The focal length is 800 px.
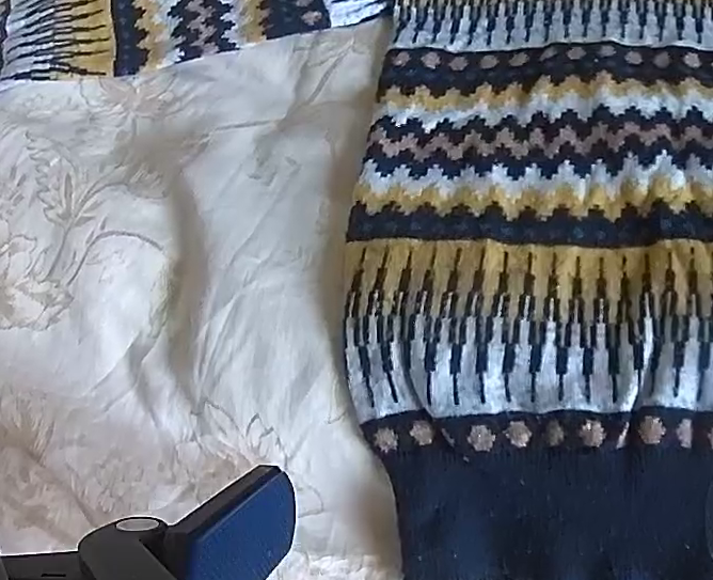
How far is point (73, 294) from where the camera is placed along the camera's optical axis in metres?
0.41

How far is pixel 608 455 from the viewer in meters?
0.31

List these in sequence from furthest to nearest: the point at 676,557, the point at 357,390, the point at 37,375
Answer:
the point at 37,375, the point at 357,390, the point at 676,557

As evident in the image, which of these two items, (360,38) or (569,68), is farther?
(360,38)

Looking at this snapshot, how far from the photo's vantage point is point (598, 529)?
0.31 m

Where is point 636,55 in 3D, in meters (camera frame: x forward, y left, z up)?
(0.419, -0.156, 0.136)

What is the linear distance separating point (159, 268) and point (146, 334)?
0.114 feet

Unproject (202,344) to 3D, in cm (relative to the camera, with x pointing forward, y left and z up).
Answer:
(38.1, 7.5, -2.6)

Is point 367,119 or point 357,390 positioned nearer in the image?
point 357,390

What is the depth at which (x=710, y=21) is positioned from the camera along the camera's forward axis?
16.72 inches

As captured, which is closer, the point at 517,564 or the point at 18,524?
the point at 517,564

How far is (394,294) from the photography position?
36.1cm

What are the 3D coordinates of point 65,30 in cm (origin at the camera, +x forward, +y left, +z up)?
(49.8, 20.4, 17.3)

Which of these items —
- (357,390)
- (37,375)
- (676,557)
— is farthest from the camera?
(37,375)

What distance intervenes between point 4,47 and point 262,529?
486mm

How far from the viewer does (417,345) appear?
345 mm

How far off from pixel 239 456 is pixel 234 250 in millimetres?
100

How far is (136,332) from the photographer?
1.304 feet

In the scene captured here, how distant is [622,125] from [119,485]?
30.9 cm

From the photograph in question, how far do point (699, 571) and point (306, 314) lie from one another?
212mm

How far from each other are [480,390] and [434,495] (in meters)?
0.05

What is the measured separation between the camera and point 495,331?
342mm

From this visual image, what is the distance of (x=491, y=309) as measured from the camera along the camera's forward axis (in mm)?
349
